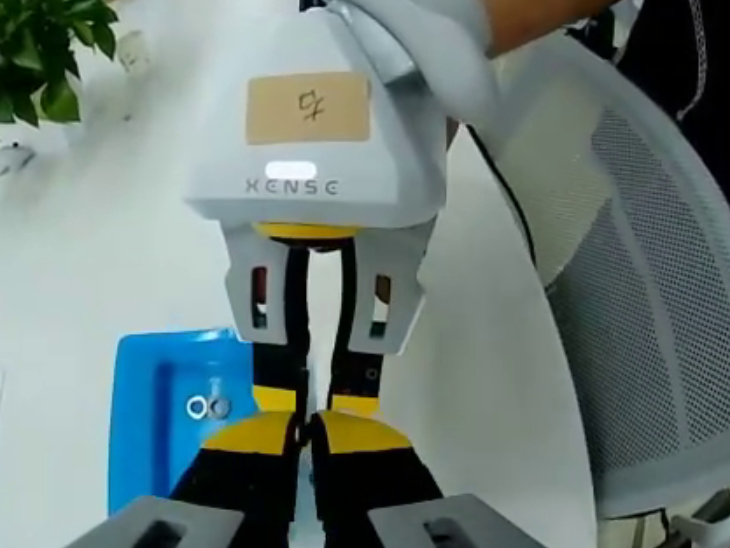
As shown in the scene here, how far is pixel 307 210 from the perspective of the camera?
7.5cm

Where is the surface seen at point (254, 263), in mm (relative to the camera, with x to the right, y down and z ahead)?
(-45, -4, 148)

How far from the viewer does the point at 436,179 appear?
0.298ft

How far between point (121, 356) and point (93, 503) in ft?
0.492

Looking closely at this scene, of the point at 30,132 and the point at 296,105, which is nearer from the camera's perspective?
the point at 296,105

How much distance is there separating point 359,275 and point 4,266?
0.517 m

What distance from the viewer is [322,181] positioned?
0.232 ft

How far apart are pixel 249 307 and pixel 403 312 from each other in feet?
0.214

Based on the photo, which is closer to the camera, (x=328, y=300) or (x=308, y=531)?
(x=308, y=531)

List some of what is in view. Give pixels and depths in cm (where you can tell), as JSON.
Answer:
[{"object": "mesh chair", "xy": [646, 316]}, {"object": "blue container", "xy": [158, 421], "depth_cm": 24.9}]

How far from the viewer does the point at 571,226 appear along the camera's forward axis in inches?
14.76

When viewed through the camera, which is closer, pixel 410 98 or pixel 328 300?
pixel 410 98

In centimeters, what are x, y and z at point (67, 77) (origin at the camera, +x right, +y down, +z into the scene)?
(-39.5, -26.5, 32.6)

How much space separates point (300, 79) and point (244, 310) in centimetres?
11.0

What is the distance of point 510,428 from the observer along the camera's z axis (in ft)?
0.834

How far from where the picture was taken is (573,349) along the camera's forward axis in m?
0.333

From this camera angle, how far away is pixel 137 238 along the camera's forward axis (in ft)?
1.132

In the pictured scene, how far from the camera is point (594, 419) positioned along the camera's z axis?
26.9 cm
